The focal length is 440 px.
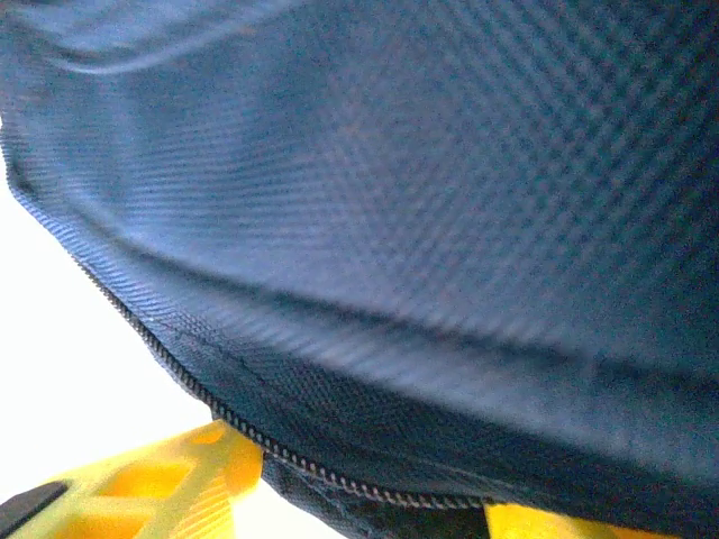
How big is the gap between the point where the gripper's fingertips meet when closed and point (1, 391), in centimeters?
21.1

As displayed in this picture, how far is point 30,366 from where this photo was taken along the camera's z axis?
0.198 m

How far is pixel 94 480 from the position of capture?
64 mm

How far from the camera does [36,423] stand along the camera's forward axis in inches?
7.85

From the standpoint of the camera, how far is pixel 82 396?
0.601 feet

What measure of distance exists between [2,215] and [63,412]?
94mm

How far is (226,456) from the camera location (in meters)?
0.073

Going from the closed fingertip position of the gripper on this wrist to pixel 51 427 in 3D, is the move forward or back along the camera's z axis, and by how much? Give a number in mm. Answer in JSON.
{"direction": "forward", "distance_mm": 102}

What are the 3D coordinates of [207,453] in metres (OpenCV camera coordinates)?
(-0.026, 0.030, 0.073)

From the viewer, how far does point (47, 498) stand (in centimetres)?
6.0

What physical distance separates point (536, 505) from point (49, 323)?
205 millimetres

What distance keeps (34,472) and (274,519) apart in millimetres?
138

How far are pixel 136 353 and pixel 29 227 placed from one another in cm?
8.1

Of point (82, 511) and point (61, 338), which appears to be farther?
point (61, 338)

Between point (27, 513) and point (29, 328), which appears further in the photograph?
point (29, 328)

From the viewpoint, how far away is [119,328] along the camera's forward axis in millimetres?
169

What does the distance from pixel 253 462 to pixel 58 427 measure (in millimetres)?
159

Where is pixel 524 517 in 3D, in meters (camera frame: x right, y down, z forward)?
(0.024, 0.036, 0.065)

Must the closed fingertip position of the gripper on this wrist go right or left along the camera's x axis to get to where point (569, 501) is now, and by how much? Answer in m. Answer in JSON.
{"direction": "right", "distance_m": 0.026}

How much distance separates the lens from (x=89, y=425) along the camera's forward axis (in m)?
0.183

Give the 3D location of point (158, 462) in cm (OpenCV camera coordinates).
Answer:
(-3.3, 3.1, 7.1)

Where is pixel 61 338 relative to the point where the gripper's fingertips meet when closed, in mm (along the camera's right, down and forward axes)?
(-130, -7, 93)

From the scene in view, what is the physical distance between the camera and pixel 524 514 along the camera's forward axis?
0.214 feet

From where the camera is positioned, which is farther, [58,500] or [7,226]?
[7,226]
